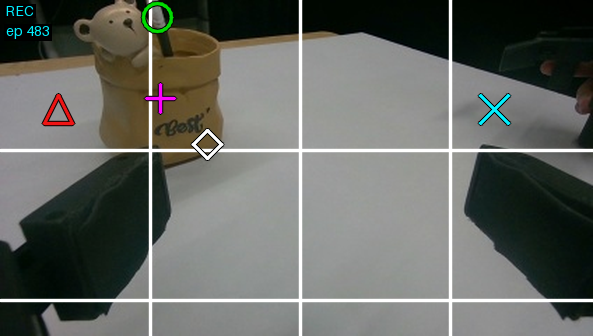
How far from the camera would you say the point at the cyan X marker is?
About 15.6 in.

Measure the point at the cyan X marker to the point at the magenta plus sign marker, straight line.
About 15.9 in.

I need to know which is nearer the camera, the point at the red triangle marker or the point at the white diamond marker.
The point at the white diamond marker.

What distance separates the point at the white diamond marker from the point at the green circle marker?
About 3.7 in.

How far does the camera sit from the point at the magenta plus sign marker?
About 7.2 in.

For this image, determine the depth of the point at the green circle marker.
About 6.0 in.

